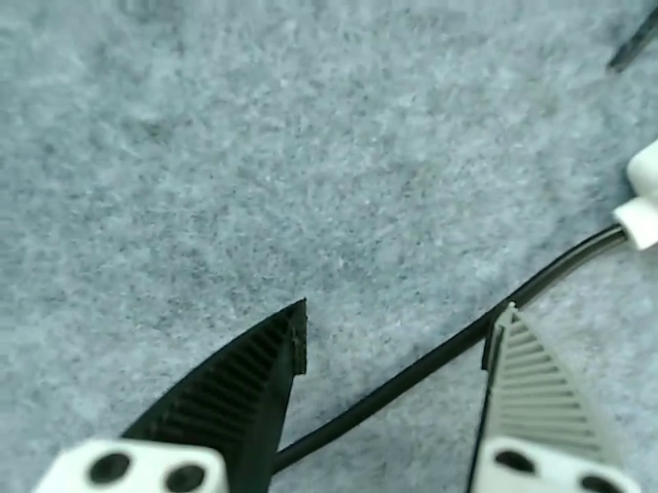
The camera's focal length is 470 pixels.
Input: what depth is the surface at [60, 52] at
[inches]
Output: roughly 4 in
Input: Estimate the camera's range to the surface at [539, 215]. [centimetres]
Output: roughly 11 cm
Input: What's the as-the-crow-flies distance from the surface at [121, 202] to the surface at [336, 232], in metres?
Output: roughly 0.05 m
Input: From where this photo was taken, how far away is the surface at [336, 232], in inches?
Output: roughly 4 in
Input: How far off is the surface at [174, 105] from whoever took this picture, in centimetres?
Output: roughly 10 cm
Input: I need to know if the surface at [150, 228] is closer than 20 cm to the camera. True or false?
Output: true
